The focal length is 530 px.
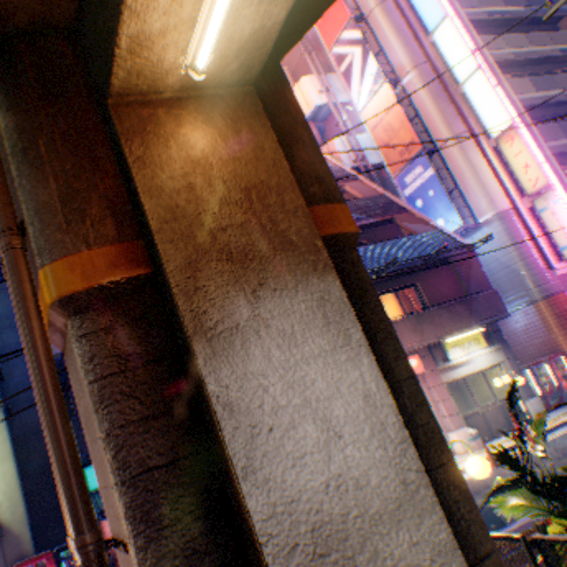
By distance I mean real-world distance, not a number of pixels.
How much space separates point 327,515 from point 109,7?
4.24 m

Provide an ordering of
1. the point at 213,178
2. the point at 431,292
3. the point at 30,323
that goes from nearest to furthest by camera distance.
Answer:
the point at 30,323
the point at 213,178
the point at 431,292

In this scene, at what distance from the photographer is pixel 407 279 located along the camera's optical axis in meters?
23.8

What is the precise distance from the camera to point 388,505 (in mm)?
4195

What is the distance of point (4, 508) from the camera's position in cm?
1556

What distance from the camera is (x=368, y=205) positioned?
26.5 metres

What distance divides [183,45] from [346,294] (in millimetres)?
2721

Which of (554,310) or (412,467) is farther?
(554,310)

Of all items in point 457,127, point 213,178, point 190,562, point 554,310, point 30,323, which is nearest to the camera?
point 190,562

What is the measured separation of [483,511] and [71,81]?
1311 cm

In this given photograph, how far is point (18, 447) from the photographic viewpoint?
18.5m

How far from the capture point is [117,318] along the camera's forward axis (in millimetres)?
4255

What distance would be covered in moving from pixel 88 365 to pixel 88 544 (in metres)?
1.35

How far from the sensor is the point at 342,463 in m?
4.17

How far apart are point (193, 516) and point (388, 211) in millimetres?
23469

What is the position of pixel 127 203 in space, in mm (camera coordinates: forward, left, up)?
(4630, 1429, 726)

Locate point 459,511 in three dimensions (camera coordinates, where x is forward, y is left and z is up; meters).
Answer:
(4.88, -1.48, -1.99)

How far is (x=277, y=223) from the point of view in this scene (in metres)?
4.81

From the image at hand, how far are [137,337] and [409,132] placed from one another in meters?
27.5

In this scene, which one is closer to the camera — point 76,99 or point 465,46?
point 76,99

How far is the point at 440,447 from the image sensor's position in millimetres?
5090

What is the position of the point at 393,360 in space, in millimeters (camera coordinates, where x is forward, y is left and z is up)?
(5230, -997, -729)

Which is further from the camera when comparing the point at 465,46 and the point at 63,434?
the point at 465,46
